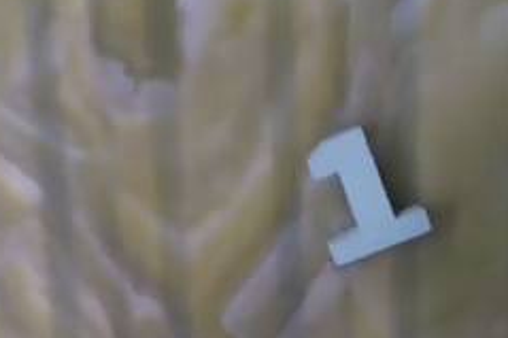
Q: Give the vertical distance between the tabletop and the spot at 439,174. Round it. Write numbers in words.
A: zero centimetres
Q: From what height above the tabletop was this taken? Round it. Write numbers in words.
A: thirty-one centimetres
